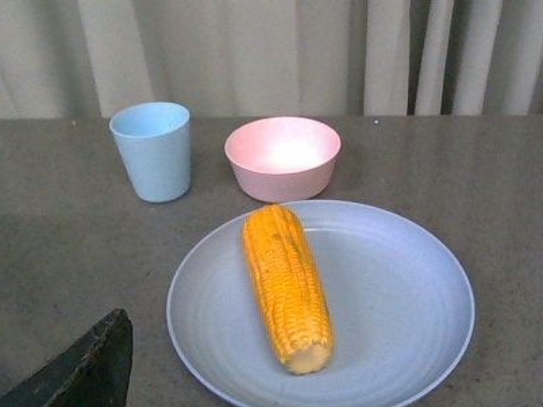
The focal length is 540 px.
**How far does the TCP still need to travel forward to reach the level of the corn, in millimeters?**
222

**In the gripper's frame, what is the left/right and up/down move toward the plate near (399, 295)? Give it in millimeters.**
right 62, then down 204

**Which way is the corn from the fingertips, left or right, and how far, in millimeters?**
left 25

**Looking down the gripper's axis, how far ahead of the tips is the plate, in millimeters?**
251

